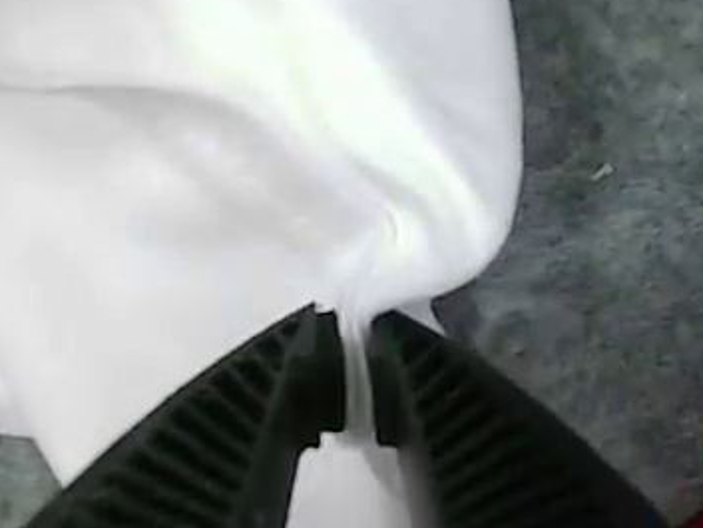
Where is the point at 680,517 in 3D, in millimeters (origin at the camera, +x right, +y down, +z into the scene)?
(61, 47, 169)

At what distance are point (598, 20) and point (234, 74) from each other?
0.173 feet

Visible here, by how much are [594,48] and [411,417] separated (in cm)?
6.1

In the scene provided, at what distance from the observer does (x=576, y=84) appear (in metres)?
0.132

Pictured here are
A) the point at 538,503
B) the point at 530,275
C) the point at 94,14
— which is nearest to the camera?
the point at 538,503

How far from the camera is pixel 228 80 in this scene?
122mm

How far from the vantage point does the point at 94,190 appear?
13.3cm

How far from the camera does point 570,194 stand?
0.141 meters

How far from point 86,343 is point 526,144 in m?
0.075

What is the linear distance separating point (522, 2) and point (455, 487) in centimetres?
7.0

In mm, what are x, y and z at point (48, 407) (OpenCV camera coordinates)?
(-48, 23, 148)

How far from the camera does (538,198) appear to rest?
0.141 metres

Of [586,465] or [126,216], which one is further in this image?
[126,216]

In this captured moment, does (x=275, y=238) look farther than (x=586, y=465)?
Yes

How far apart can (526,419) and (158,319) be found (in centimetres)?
6.2

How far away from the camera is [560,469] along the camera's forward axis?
0.318ft

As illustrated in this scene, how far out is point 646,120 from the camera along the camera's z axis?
134 millimetres

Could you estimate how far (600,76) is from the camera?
0.131m

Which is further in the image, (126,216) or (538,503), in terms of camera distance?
(126,216)

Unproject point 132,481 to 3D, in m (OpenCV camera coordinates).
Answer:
(-0.023, 0.022, 0.096)

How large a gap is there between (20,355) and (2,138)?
0.035 m

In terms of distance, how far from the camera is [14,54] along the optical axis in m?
0.124

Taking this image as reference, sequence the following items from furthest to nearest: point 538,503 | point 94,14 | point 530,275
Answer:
point 530,275
point 94,14
point 538,503
